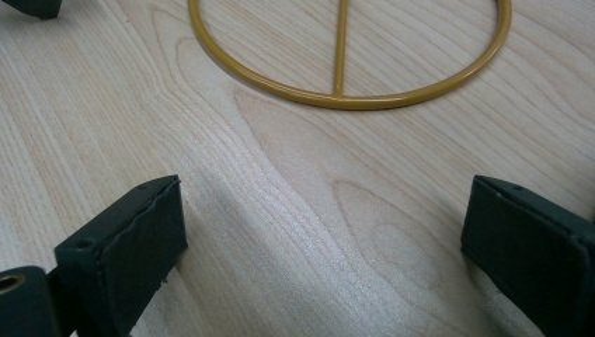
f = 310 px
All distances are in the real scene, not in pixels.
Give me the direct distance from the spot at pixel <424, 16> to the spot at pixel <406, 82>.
About 4.7 centimetres
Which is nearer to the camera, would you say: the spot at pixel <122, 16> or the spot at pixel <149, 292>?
The spot at pixel <149, 292>
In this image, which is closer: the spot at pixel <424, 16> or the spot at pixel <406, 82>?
The spot at pixel <406, 82>
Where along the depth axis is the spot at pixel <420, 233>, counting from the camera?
About 9.8 centimetres
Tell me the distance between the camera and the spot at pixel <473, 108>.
About 12.2 centimetres
